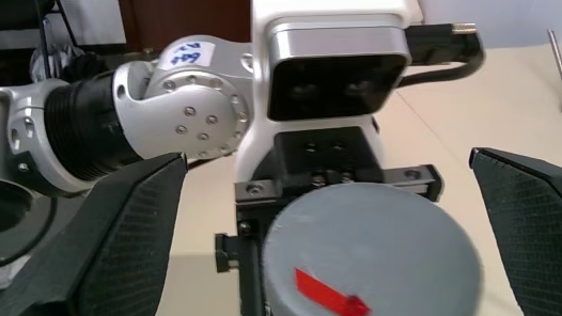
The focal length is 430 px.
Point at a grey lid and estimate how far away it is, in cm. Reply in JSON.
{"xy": [376, 241], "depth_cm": 8.5}
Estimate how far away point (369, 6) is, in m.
0.11
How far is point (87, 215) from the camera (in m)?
0.07
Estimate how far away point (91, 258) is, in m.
0.06
